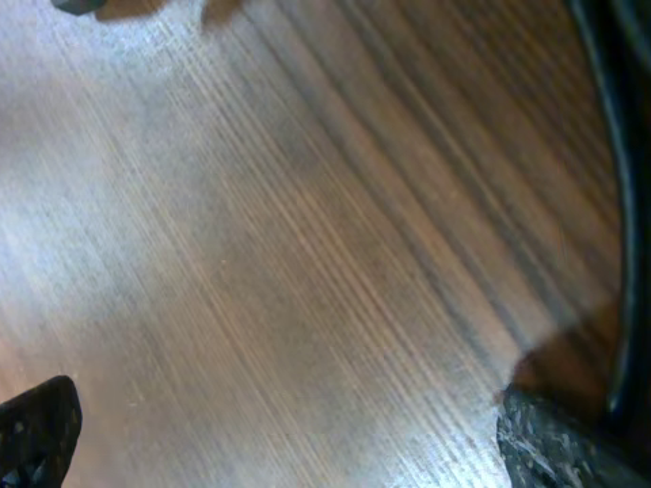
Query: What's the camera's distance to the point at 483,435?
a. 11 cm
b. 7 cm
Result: a
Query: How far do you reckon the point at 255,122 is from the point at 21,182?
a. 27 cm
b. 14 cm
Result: b
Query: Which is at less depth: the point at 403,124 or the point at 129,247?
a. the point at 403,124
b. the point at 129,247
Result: a
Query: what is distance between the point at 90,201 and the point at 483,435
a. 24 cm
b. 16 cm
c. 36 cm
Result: b
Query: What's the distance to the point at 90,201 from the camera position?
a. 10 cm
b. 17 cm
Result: b
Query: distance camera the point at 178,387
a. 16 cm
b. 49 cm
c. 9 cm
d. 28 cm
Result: a
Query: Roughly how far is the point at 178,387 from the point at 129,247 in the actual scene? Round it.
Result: 6 cm
